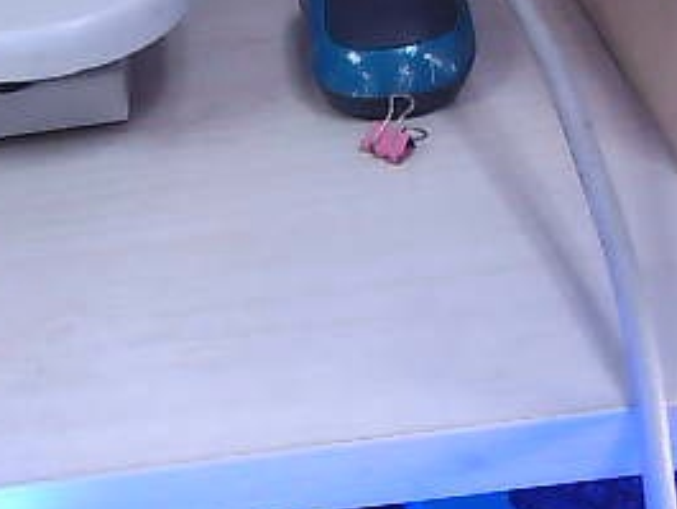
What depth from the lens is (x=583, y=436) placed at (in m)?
0.296

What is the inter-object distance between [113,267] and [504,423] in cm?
12.7

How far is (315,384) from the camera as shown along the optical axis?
303mm

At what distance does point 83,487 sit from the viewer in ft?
0.925

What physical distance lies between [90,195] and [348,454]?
0.140 metres

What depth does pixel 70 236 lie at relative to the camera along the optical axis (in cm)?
35.9

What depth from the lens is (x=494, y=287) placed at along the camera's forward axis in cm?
33.0

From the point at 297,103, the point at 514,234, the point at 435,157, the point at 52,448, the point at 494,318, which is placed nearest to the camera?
the point at 52,448

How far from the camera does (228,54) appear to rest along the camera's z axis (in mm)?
447

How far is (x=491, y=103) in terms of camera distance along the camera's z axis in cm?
40.5

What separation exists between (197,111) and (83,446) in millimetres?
162

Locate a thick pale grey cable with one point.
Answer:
(604, 205)

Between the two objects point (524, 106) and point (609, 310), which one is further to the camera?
point (524, 106)

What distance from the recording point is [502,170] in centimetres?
37.5

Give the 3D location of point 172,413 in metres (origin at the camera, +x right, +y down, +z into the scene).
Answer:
(-0.043, 0.041, 0.297)

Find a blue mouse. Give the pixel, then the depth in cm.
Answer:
[392, 29], 39.4 cm

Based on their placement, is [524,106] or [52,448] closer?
[52,448]

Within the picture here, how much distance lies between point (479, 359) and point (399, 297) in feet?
0.105

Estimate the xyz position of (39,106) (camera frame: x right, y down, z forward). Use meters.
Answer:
(-0.100, -0.050, 0.386)
